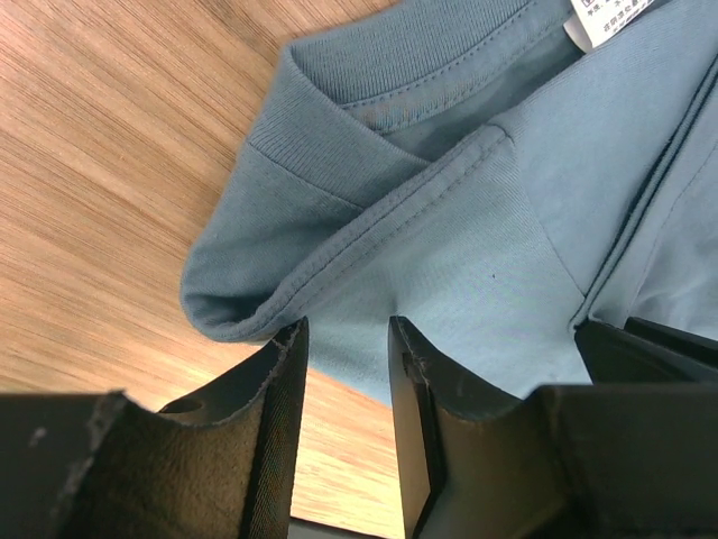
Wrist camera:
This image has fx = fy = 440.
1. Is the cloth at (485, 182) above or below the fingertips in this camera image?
above
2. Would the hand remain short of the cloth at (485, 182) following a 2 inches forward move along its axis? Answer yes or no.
no
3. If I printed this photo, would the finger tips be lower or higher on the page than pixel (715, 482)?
higher
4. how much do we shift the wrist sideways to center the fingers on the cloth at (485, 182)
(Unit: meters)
right 0.041
